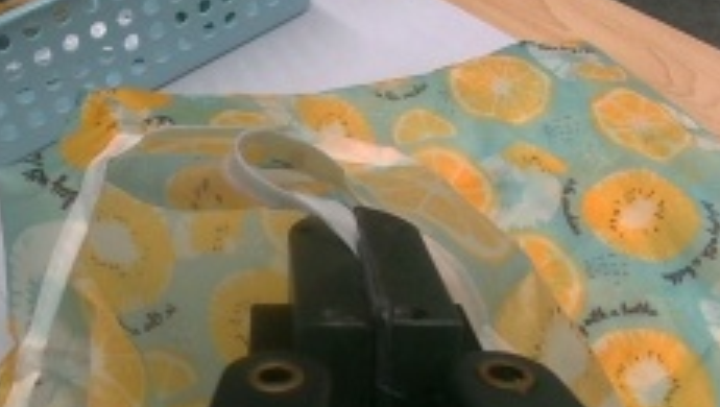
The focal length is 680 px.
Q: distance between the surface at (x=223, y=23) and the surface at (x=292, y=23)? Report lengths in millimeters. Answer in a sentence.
I get 52 millimeters.
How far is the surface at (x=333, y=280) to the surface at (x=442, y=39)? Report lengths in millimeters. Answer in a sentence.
The distance is about 337 millimeters.
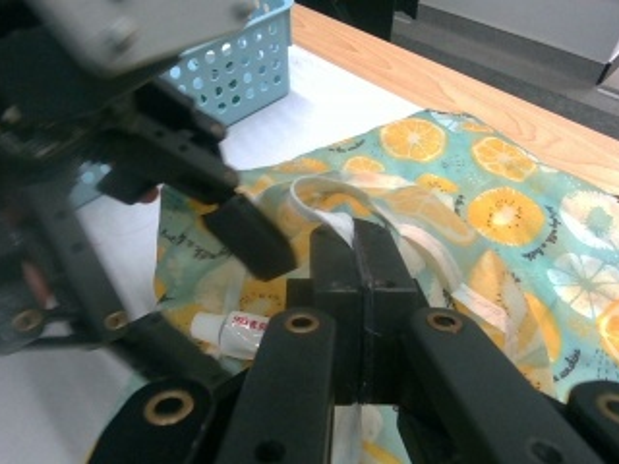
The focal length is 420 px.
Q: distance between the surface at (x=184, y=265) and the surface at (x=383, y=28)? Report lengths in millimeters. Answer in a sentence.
I get 1381 millimeters.
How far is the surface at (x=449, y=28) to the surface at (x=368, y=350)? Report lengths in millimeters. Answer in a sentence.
The distance is about 1894 millimeters.
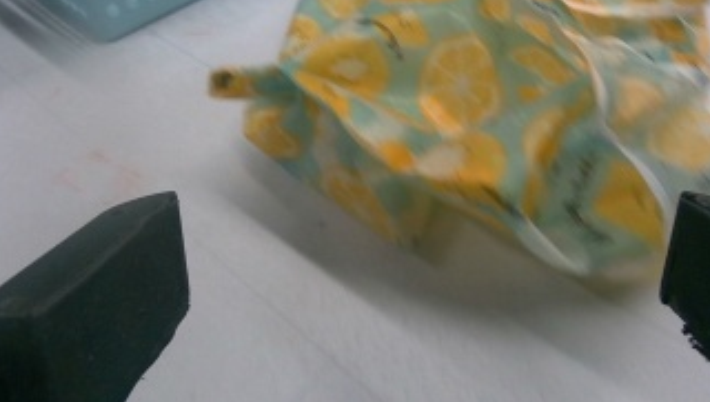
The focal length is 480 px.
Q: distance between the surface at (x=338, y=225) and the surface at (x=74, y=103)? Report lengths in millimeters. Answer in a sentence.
I get 204 millimeters.
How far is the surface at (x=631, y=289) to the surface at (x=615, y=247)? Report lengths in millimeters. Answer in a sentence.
The distance is about 49 millimeters.
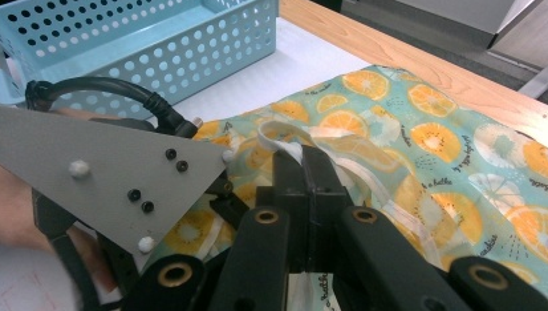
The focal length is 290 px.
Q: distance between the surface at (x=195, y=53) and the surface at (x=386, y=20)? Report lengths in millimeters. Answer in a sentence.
I get 1600 millimeters.
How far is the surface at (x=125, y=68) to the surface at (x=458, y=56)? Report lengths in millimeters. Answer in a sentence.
The distance is about 1547 millimeters.
